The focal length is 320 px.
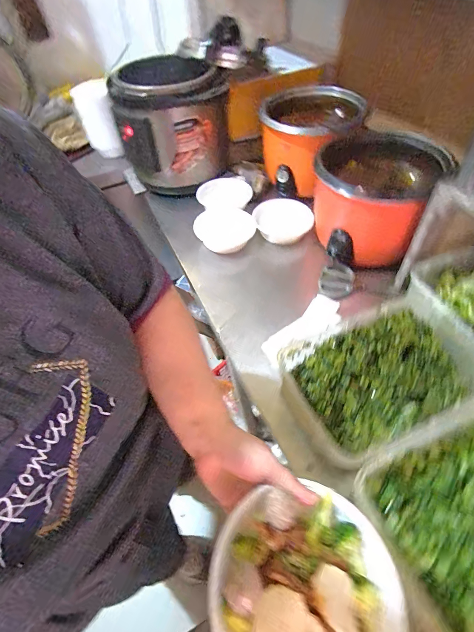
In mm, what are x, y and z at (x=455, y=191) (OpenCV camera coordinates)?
(356, -202, 526)

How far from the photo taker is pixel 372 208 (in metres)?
0.839

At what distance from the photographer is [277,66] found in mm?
973

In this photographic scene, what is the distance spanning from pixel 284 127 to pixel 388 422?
0.710 m

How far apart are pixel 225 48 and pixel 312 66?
289 millimetres

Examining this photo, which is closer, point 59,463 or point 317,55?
point 59,463

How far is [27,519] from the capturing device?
222 millimetres

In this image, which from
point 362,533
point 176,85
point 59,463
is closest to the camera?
point 59,463

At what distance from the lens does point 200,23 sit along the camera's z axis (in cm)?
115.9

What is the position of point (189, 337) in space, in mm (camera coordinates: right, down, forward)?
(-60, 27, 409)

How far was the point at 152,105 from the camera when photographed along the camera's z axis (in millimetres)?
803

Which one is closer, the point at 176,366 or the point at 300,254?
the point at 176,366

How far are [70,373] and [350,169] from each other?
79.6cm

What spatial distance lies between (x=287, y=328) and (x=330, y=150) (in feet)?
1.479

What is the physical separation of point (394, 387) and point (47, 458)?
50.6 centimetres

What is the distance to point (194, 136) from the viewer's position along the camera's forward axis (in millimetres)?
863

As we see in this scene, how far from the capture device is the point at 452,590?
1.218 feet

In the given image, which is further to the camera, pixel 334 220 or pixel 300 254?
pixel 334 220

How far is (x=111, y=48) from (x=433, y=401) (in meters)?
1.681

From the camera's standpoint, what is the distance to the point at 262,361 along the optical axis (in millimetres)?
651

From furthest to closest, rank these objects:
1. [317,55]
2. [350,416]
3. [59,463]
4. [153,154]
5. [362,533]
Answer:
[317,55] > [153,154] > [350,416] > [362,533] > [59,463]

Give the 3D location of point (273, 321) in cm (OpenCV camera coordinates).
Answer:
(8.5, 1.2, 74.1)

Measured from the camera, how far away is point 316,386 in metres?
0.539
